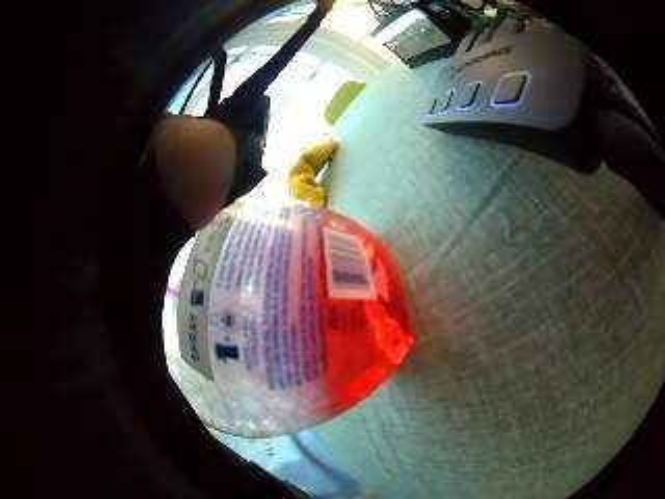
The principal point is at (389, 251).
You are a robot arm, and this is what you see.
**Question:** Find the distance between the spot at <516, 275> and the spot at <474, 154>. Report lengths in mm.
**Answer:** about 60 millimeters

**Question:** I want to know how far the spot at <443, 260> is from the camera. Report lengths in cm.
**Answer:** about 8.1 centimeters

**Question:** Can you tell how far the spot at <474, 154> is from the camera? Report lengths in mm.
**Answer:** about 69 millimeters

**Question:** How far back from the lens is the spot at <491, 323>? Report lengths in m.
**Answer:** about 0.056 meters

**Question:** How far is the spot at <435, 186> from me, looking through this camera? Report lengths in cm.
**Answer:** about 8.8 centimeters

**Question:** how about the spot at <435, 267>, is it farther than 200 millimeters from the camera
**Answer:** no

